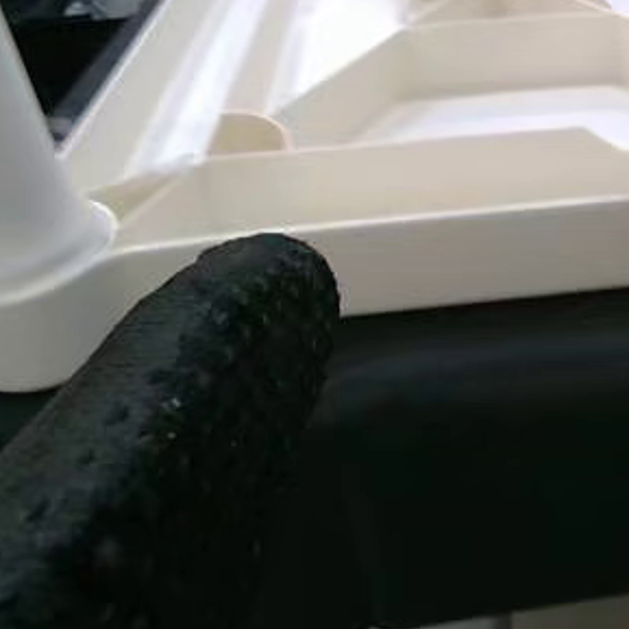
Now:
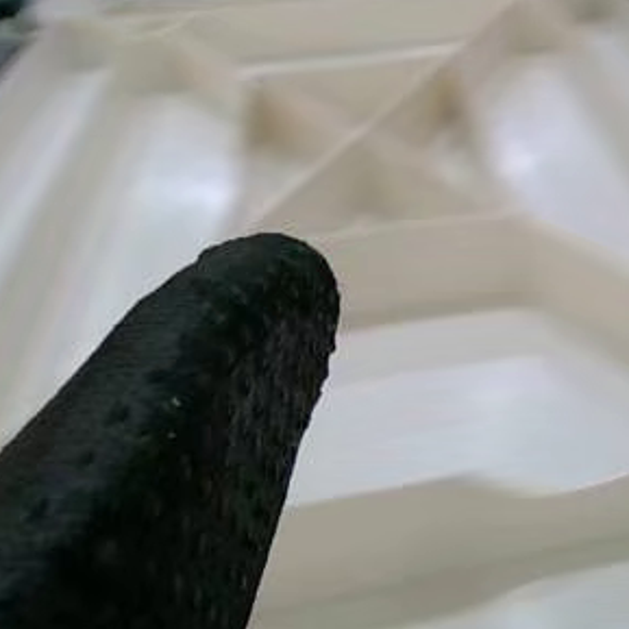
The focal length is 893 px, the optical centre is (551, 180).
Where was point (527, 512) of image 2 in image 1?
[621, 154]
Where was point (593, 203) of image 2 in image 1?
out of view
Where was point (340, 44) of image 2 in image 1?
out of view
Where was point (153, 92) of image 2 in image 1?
out of view
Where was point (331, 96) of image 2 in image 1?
out of view
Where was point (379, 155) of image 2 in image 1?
out of view
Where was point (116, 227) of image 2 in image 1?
[305, 33]
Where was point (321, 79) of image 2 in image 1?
out of view
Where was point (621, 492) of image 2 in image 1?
out of view
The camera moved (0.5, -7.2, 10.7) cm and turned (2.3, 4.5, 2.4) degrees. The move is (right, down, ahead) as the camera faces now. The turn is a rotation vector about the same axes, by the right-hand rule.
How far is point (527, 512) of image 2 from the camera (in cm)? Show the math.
Same point in image 1: (621, 154)
Lens distortion: small
Without the rotation = (621, 154) rotated by (-2.3, -4.5, -2.4) degrees = (550, 188)
Parallax in y = 188 - 512 = -324 px
Pixels from centre = 188 - 180 = 8 px
Depth = (focal length * move down - pixels from centre * move ahead) / parallax = (893 * (-7.2) - 8 * 10.7) / (-324) = (-6429.6 - 85.6) / (-324) = -6515.2 / (-324) = 20.1 cm
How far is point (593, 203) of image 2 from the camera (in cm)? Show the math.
Same point in image 1: out of view, so can't triangulate
Depth by eye ~ 36.9 cm
